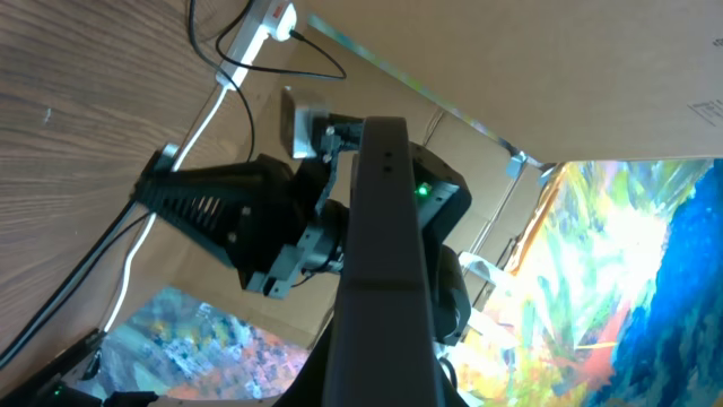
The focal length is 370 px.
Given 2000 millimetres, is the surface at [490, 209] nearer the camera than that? yes
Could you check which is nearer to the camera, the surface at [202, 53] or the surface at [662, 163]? surface at [202, 53]
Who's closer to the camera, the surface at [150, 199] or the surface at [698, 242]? surface at [150, 199]
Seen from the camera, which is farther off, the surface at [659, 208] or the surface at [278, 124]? surface at [659, 208]
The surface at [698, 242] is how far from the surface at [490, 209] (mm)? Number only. 748
